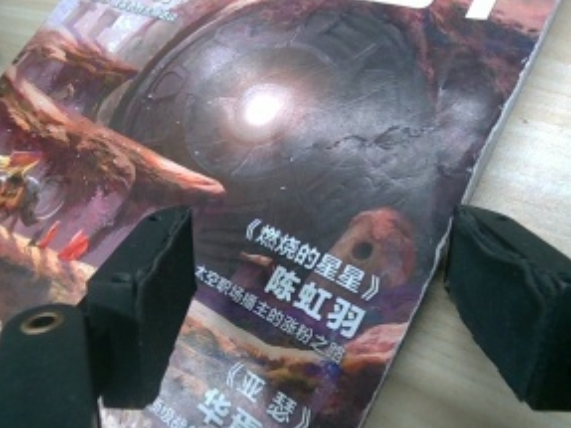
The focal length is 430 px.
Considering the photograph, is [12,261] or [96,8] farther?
[96,8]

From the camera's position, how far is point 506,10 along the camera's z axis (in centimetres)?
12.5

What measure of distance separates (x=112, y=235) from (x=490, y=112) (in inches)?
4.31

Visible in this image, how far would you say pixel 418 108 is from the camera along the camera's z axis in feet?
0.401

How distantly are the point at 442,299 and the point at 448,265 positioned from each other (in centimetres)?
1.4

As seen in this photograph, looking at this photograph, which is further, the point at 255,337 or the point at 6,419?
the point at 255,337

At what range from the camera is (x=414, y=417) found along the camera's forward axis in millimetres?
97

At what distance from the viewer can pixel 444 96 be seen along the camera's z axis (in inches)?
4.78

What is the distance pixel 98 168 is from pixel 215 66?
0.053 meters

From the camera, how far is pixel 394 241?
11.1 cm

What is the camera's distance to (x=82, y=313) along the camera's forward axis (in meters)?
0.065

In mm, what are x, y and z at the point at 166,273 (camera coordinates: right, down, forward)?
(-21, 11, 77)

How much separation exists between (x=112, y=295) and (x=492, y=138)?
99mm

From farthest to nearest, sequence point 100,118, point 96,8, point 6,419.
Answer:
point 96,8 > point 100,118 > point 6,419

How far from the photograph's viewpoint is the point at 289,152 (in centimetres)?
12.9

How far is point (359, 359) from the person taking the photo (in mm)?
103

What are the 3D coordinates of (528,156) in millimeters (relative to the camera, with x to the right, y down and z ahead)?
(63, -15, 112)

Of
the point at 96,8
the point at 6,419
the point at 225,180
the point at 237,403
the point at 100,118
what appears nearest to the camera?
the point at 6,419

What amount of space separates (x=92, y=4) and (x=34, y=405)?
18.0cm

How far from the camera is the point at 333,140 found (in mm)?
126

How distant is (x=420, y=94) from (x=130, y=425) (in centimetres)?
11.8

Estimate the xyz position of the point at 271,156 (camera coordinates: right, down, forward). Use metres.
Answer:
(-0.004, -0.017, 0.130)
